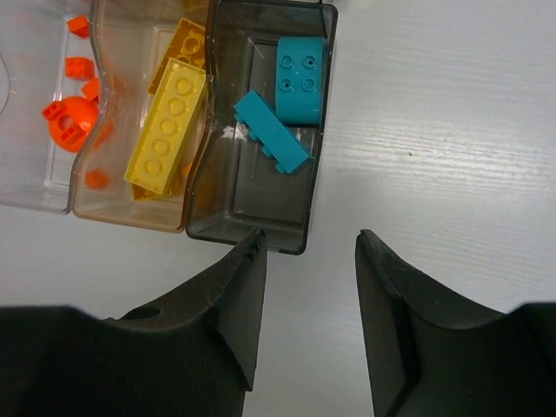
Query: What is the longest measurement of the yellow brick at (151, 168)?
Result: ~3.8 inches.
